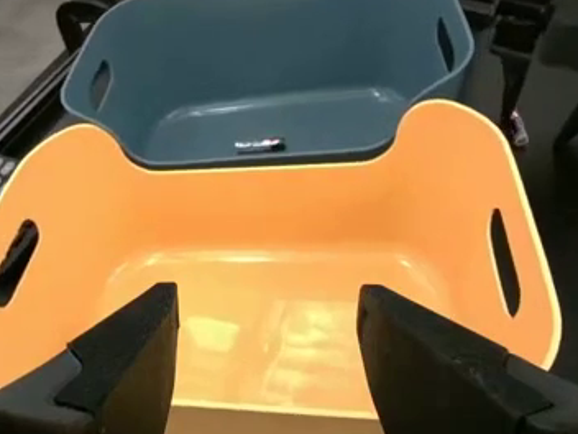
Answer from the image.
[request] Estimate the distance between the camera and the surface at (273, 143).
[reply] Roughly 528 mm.
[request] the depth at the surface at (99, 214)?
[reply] Somewhere near 372 mm.
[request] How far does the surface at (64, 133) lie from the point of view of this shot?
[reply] 337 mm from the camera.
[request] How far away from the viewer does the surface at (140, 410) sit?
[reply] The surface at (140, 410) sits about 76 mm away.
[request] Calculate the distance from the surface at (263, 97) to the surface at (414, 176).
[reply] I'd say 271 mm.
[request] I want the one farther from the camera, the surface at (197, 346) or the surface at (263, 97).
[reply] The surface at (263, 97) is the farther one.
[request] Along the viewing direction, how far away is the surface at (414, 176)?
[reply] I'd say 372 mm.
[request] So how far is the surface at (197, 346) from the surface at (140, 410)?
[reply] Just about 302 mm.
